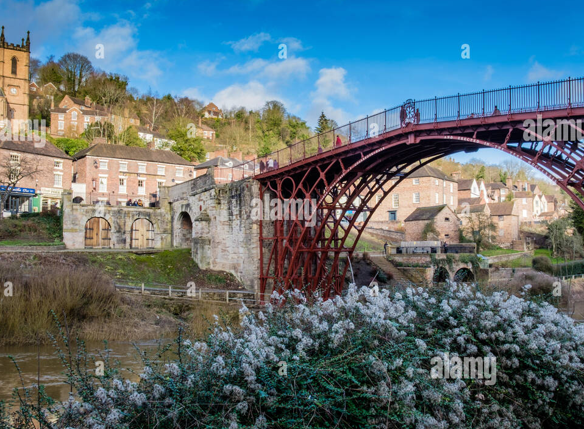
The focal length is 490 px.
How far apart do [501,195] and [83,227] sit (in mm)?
60469

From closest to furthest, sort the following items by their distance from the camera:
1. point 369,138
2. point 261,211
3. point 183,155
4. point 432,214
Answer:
point 369,138 < point 261,211 < point 432,214 < point 183,155

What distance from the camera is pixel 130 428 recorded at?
3.82 meters

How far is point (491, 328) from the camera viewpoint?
5630 mm

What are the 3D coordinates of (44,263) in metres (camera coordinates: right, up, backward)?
(-12.10, -2.40, -23.57)

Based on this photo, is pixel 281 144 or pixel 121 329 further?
pixel 281 144

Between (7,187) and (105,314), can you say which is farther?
(7,187)

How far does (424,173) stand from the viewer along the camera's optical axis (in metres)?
52.5

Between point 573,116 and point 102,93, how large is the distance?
67.0 metres

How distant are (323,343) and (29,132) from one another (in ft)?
205

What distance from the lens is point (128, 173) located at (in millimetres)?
47234

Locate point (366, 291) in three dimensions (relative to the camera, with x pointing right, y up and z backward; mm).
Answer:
(985, -1030, -6490)

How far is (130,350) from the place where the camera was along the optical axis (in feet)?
51.2

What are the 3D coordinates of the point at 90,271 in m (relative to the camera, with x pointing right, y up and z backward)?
(-7.77, -2.20, -18.64)

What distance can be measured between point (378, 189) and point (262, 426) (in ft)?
51.7

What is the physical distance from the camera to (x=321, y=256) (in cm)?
2016

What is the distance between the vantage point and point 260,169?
24.0 m

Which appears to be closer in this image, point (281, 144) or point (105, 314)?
point (105, 314)

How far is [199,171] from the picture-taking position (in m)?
50.9

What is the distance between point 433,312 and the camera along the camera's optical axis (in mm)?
5947

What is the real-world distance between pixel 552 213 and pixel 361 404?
77430 mm

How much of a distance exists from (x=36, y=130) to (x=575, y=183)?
63.7 metres

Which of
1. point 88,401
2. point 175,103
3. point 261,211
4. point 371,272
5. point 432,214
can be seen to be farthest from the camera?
point 175,103
